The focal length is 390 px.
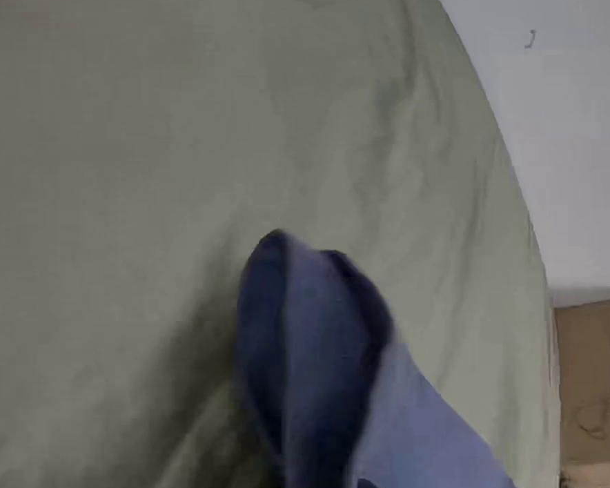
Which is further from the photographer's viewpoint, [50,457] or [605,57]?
[605,57]

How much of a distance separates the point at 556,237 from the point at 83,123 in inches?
50.06

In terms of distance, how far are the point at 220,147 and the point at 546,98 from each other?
39.26 inches

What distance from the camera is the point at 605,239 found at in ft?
3.237

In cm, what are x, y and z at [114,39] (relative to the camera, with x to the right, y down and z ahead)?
(-6.0, -6.8, 10.8)

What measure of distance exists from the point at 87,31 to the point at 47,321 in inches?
3.43

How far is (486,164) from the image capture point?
567 mm

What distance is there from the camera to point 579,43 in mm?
710

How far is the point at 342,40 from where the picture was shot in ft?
0.793

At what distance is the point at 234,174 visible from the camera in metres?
0.136

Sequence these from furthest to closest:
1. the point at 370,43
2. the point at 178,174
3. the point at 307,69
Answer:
1. the point at 370,43
2. the point at 307,69
3. the point at 178,174

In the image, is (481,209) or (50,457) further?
(481,209)

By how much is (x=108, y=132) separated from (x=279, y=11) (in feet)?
0.433

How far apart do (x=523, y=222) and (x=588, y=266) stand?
478 millimetres

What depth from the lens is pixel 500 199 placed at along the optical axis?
60.8 centimetres

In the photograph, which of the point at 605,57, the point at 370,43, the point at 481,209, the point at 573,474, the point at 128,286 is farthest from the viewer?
the point at 573,474

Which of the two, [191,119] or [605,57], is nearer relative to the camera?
[191,119]

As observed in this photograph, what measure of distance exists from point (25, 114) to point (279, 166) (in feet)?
0.315

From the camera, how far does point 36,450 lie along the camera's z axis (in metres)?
0.063

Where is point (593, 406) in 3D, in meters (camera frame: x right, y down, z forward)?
(0.846, 0.435, 0.866)

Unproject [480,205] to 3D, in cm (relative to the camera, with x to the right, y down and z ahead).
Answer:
(21.5, -5.4, 45.6)

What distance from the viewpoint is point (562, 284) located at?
3.775 ft

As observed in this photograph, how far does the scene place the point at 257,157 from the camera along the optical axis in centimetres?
14.8
